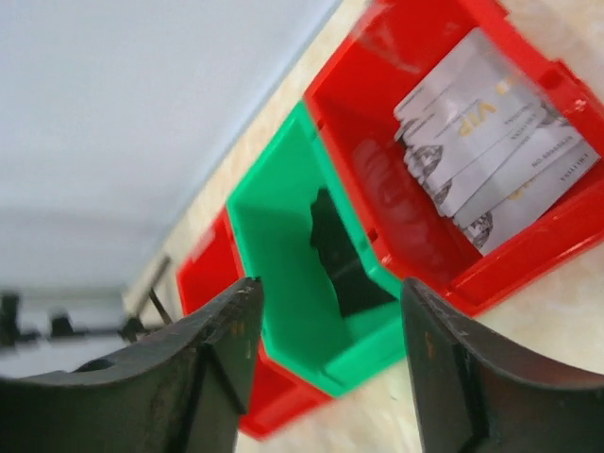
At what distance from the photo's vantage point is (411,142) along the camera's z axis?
11.54 inches

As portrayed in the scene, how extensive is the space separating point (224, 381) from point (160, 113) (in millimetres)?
436

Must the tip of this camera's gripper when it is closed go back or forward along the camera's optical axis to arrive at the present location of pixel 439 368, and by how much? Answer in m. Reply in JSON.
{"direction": "back", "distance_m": 0.057}

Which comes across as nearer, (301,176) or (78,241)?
(301,176)

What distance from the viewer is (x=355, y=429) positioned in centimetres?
32.5

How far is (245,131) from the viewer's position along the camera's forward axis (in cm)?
51.0

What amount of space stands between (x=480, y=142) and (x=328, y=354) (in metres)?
0.19

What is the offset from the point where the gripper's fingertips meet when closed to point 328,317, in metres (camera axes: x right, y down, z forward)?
(0.012, 0.052, 0.182)

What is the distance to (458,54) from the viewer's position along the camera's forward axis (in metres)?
0.27

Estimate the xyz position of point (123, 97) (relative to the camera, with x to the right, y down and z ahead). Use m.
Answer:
(-0.187, -0.136, 0.447)

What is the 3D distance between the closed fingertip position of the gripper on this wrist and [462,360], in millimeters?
76

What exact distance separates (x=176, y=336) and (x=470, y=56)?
26.2cm

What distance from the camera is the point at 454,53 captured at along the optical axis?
0.27 metres

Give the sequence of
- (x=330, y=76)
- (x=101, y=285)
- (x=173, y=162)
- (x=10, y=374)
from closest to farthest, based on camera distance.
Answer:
(x=330, y=76) < (x=173, y=162) < (x=10, y=374) < (x=101, y=285)

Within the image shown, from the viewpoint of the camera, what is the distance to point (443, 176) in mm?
269

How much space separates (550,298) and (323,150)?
0.16 meters

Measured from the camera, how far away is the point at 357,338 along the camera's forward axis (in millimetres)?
327

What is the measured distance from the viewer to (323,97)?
0.28 metres

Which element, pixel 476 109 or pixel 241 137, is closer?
pixel 476 109

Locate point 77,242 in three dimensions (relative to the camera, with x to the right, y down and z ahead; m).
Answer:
(-0.344, 0.024, 0.662)

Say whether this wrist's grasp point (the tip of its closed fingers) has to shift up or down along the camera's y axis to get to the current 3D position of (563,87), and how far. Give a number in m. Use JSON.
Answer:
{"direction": "up", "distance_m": 0.078}

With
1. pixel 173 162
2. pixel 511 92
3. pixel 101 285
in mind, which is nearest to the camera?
pixel 511 92

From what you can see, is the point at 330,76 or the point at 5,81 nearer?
the point at 330,76

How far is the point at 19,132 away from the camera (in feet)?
1.49

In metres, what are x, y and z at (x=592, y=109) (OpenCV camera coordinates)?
(0.114, -0.047, 0.150)

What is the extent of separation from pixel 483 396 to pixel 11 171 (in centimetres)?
57.3

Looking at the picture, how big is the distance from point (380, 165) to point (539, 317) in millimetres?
136
